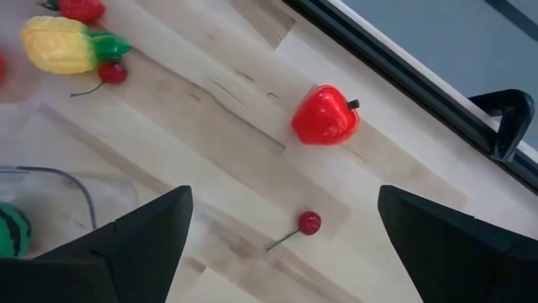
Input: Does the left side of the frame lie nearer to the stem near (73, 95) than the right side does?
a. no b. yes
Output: b
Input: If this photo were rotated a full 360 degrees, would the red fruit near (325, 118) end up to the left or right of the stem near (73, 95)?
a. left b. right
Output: b
